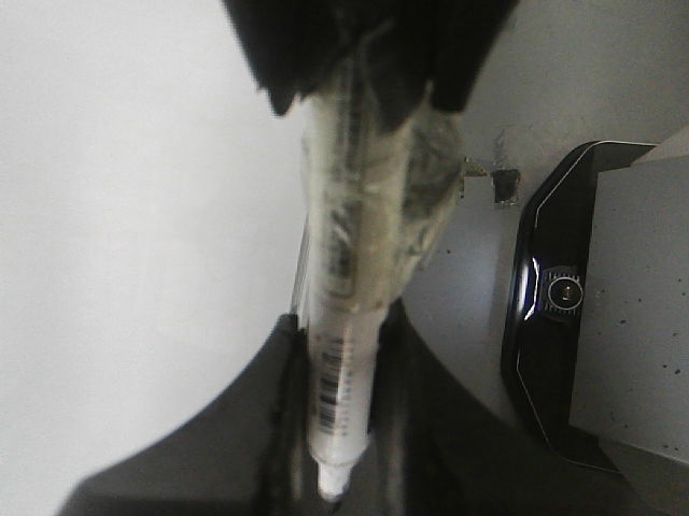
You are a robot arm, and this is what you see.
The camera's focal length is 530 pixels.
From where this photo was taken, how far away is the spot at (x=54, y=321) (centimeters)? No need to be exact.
26 centimeters.
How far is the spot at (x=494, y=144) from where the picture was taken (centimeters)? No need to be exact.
94 centimeters.
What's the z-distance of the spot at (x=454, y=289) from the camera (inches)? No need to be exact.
36 inches.
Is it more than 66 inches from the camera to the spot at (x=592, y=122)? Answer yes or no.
No.
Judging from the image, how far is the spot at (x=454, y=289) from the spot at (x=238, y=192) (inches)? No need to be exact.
25 inches.
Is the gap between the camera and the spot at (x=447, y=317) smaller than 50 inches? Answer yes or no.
Yes.
